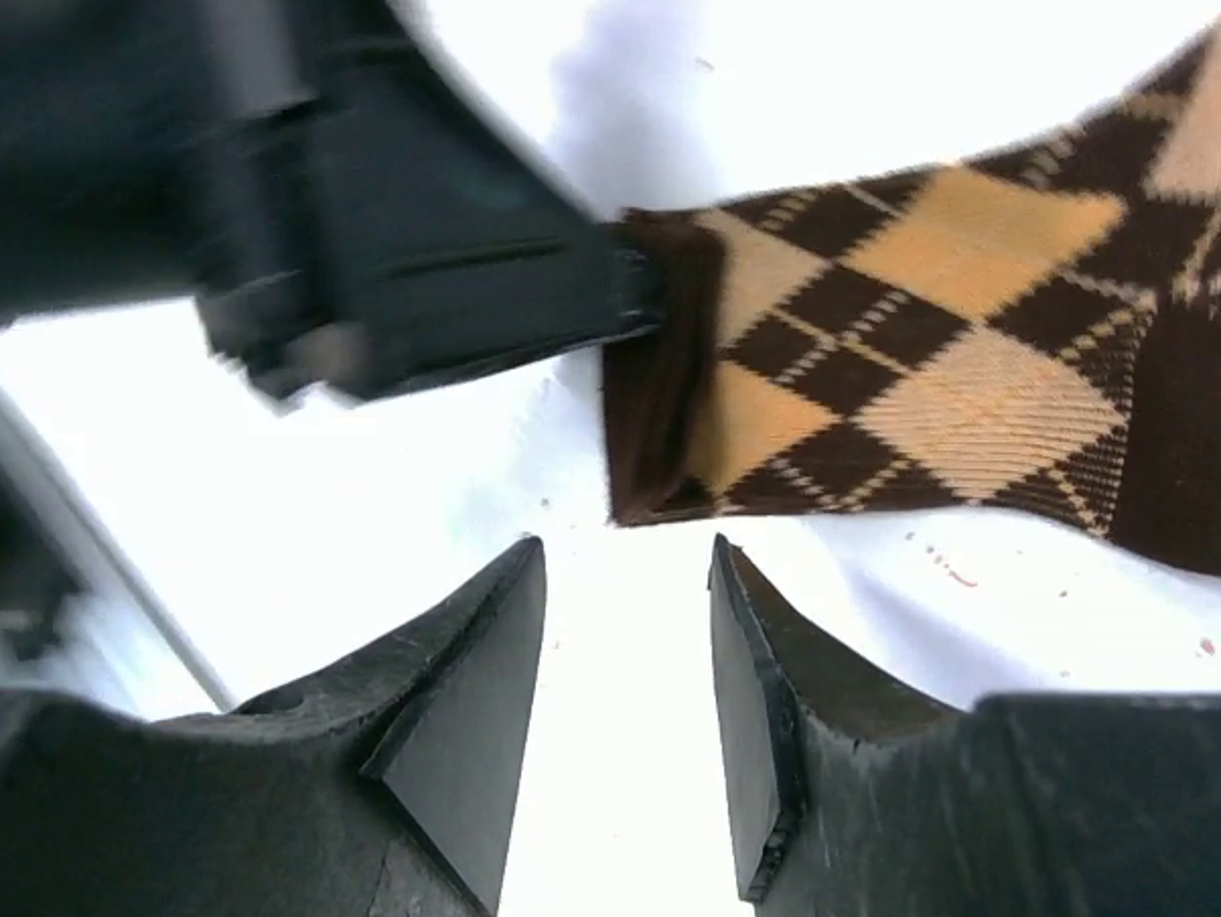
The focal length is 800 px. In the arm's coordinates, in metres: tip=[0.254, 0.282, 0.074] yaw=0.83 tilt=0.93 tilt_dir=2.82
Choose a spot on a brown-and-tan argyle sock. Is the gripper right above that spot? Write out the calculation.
Brown-and-tan argyle sock: pixel (1039, 325)
Where the gripper would land: (744, 525)
Gap right in the image ≈ 0.066 m
Gap up in the image ≈ 0.045 m
Image right, in the arm's axes = (cos(yaw), sin(yaw)) = (cos(0.83), sin(0.83)) = (0.675, 0.738)
Image up, in the arm's axes = (-sin(yaw), cos(yaw)) = (-0.738, 0.675)
Move = gap right × image right + gap up × image up = 0.066 × (0.675, 0.738) + 0.045 × (-0.738, 0.675) = (0.011, 0.079) m
Goal = tip + move = (0.254, 0.282) + (0.011, 0.079) = (0.265, 0.361) m
Distance to move = √(0.011² + 0.079²) = 0.080 m
Lined up (within 0.02 m)? 0.080 ≥ 0.02, so no
